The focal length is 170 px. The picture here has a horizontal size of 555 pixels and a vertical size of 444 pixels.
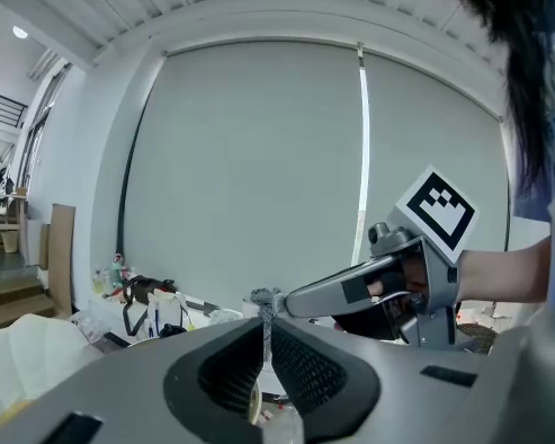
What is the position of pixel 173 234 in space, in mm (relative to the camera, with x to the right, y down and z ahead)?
(-697, 82, 1028)

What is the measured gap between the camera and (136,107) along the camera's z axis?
3.358ft

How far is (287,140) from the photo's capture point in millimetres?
972

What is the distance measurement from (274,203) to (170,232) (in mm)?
731

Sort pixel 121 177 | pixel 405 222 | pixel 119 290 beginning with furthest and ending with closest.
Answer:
pixel 121 177
pixel 119 290
pixel 405 222

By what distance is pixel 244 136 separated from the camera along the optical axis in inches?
39.24

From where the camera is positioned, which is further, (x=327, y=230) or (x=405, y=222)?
(x=327, y=230)

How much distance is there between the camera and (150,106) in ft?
3.57

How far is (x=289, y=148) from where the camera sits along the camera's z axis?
96.9 centimetres

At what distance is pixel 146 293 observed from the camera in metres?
0.92

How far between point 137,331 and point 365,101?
2049 millimetres

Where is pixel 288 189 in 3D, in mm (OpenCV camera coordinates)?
(65, -183, 963)

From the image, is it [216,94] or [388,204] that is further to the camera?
[216,94]

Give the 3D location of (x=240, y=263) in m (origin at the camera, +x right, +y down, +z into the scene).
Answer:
(-0.221, 0.245, 0.978)

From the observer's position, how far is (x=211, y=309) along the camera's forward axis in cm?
99.0

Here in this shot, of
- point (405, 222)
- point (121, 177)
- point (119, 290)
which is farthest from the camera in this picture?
point (121, 177)

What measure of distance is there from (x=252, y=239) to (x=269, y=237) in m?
0.10

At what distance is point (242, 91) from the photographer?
3.309 feet

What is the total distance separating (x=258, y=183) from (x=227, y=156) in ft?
0.89

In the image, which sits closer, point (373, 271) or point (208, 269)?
point (373, 271)

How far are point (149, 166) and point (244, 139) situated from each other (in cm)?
77.1

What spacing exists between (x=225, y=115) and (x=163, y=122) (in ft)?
1.76

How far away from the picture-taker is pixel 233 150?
1.00 meters
